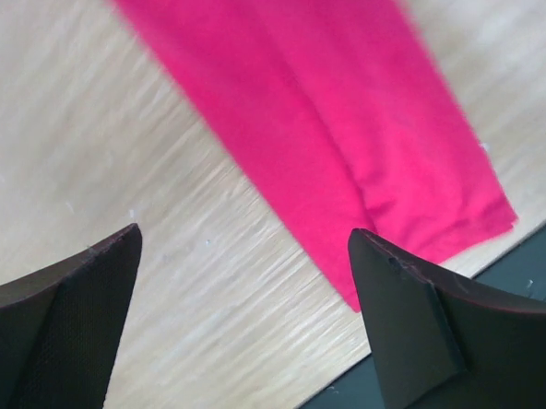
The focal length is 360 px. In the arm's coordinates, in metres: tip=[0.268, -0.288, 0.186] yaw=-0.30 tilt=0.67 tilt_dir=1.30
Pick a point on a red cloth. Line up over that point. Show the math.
Red cloth: at (302, 63)
Where the gripper would land: (254, 170)
Offset right in the picture ≈ 0.039 m
Offset up in the picture ≈ 0.090 m
Picture right, in the arm's axes = (cos(yaw), sin(yaw)) = (cos(-0.30), sin(-0.30)) = (0.955, -0.296)
Picture up, in the arm's axes = (-sin(yaw), cos(yaw)) = (0.296, 0.955)
Move = offset right × picture right + offset up × picture up = 0.039 × (0.955, -0.296) + 0.090 × (0.296, 0.955) = (0.064, 0.074) m
New position = tip + move = (0.268, -0.288) + (0.064, 0.074) = (0.332, -0.214) m
Length of the move = √(0.064² + 0.074²) = 0.098 m
Lined up to begin with (within 0.02 m)? 0.098 ≥ 0.02, so no
